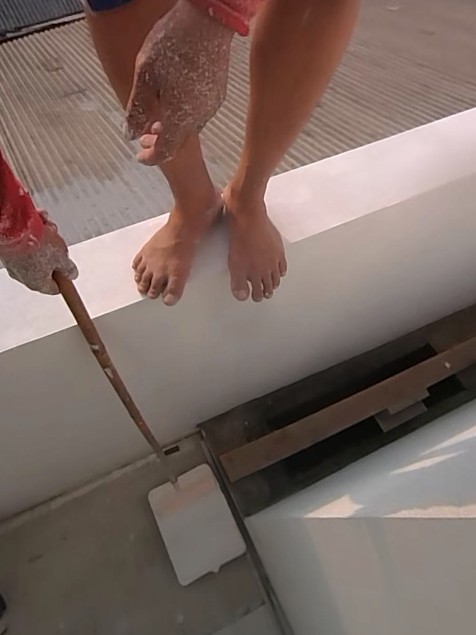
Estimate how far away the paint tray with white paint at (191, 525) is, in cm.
157.1
